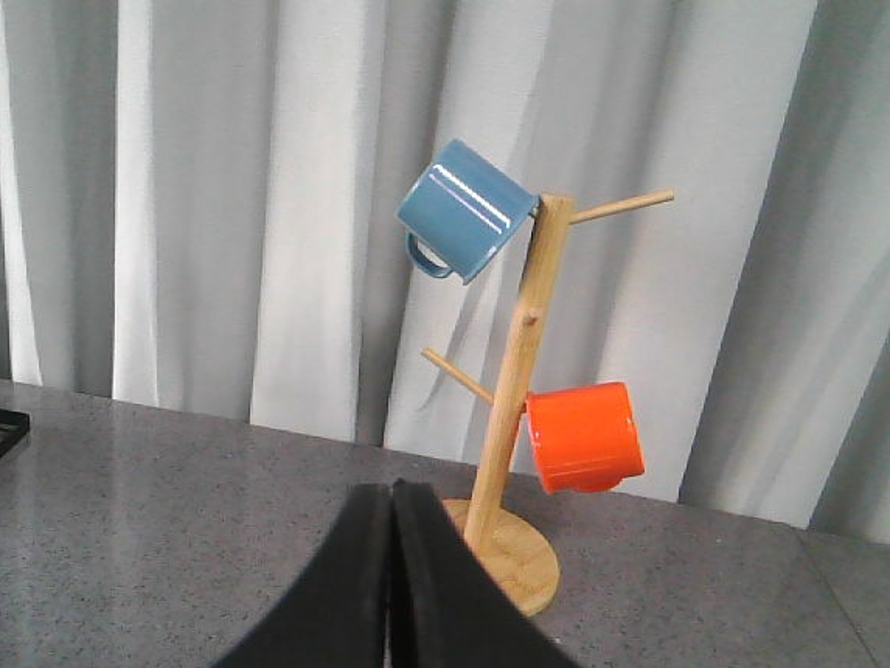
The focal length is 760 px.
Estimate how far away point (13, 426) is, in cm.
66.9
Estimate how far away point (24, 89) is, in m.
0.634
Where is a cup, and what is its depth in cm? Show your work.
Pixel: (463, 208)
Edges: (417, 183), (499, 249)
Apparent size = √((499 − 417)² + (249 − 183)²) = 105 px
Actual size ≈ 6.6 cm
Distance from the camera = focal length × actual size / apparent size = 760 × 6.6 / 105 = 47.8 cm
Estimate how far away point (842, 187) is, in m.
0.592
